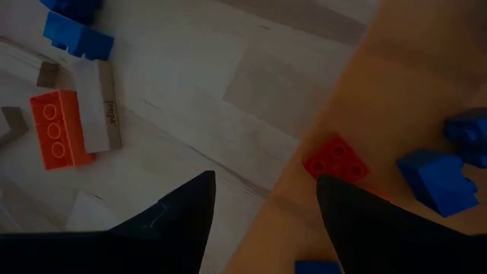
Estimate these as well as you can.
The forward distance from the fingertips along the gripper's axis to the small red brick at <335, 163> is 52 millimeters.
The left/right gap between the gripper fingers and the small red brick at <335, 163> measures 49 millimeters to the right.
